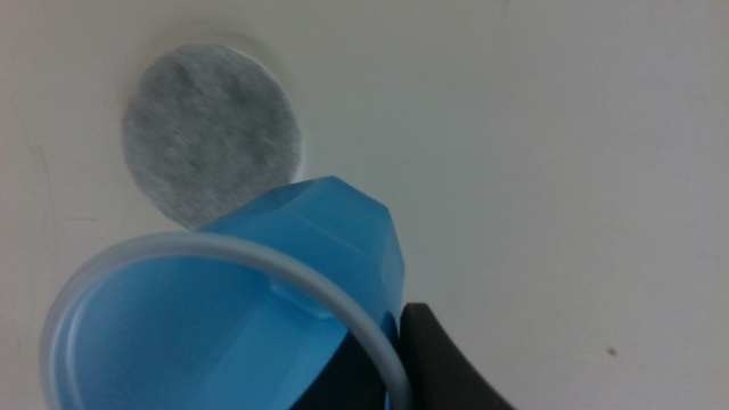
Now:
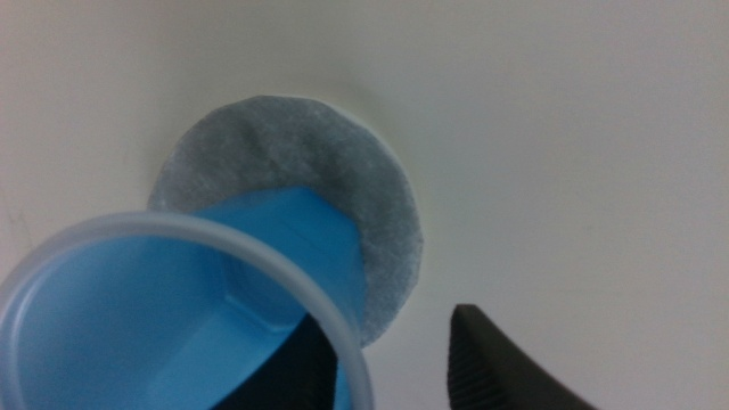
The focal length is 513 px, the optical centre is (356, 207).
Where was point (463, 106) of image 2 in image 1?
[313, 43]
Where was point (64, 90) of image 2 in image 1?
[64, 58]
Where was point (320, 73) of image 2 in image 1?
[224, 30]
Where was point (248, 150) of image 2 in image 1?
[182, 82]
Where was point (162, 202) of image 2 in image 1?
[131, 123]
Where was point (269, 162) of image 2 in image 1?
[195, 88]
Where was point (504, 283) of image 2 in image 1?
[352, 156]
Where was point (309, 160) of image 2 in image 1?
[220, 84]
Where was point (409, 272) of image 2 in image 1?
[290, 154]
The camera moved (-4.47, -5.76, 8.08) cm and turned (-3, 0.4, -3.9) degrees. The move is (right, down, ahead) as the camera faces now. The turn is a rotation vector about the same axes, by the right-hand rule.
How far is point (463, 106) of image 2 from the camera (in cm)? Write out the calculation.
Same point in image 1: (313, 43)
Lens distortion: small
With the camera's turn undone = (313, 43) rotated by (3, -0.4, 3.9) degrees = (321, 10)
Disparity in x = 321 - 463 = -142 px
Pixels from centre = 321 - 356 = -35 px
Depth = (focal length * move right - pixels from centre * move ahead) / disparity = (513 * (-4.47) - (-35) * 8.08) / (-142) = (-2293.11 - (-282.8)) / (-142) = -2010.31 / (-142) = 14.2 cm
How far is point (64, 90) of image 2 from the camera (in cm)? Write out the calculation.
Same point in image 1: (64, 58)
Lens distortion: small
With the camera's turn undone = (64, 58) rotated by (3, -0.4, 3.9) degrees = (66, 8)
Disparity in y = 8 - 90 = -82 px
Pixels from centre = 8 - 207 = -199 px
Depth = (focal length * move down - pixels from centre * move ahead) / disparity = (513 * (-5.76) - (-199) * 8.08) / (-82) = (-2954.88 - (-1607.92)) / (-82) = -1346.96 / (-82) = 16.4 cm
